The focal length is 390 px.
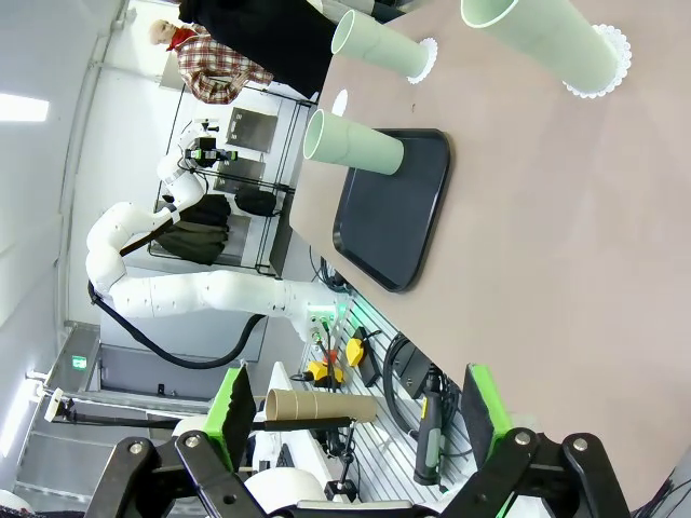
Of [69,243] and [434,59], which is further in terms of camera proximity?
[69,243]

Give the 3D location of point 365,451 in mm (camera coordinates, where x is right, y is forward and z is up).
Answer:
(48, 882, -439)

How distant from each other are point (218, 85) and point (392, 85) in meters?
1.816

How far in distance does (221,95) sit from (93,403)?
308.2cm

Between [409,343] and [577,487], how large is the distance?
72.8 cm

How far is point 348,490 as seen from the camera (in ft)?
2.861

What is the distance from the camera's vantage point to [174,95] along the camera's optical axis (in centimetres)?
367.3

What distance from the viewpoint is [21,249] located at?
2400 mm

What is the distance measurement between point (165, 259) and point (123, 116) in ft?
5.717

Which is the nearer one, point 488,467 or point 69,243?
point 488,467

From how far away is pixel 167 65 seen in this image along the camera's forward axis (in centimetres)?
345.1

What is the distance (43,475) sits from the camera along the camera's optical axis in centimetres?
210.1

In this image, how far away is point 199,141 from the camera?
100.5 cm

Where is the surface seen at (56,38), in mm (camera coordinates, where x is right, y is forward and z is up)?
(-2273, 2055, 1832)

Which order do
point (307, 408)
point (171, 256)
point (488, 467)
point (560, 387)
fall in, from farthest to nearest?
point (171, 256) > point (307, 408) > point (560, 387) > point (488, 467)

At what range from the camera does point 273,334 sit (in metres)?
4.389

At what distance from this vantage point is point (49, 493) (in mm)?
1992

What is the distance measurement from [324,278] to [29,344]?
11.256 ft

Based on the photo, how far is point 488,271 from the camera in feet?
1.473

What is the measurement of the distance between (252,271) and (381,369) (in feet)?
12.739

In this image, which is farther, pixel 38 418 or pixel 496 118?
pixel 38 418

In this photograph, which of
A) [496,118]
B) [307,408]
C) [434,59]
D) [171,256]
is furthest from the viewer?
[171,256]

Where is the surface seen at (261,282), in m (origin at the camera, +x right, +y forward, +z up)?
(-0.229, 1.053, -0.031)
